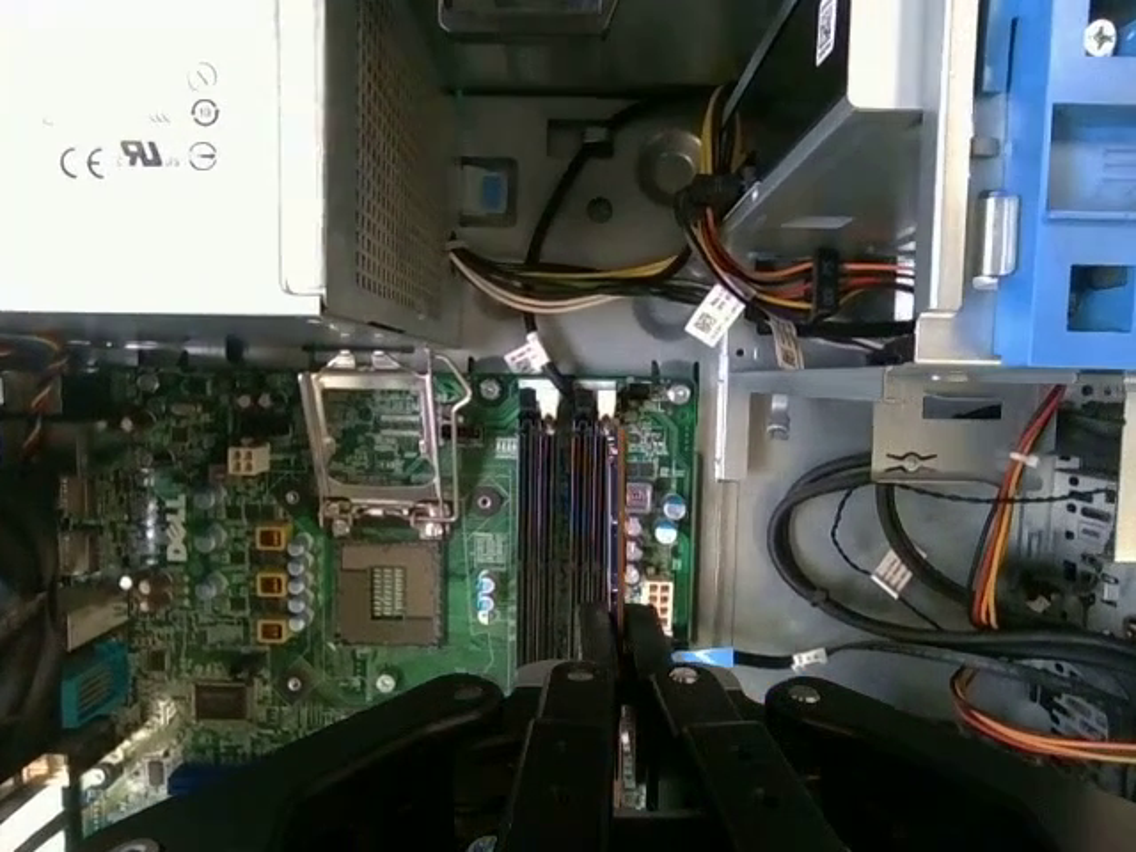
### check: width of the square processor socket near (387, 599) < 80 millimeters? (Y/N)
Y.

### How far from the camera would you say the green motherboard is, in millimetres?
269 millimeters.

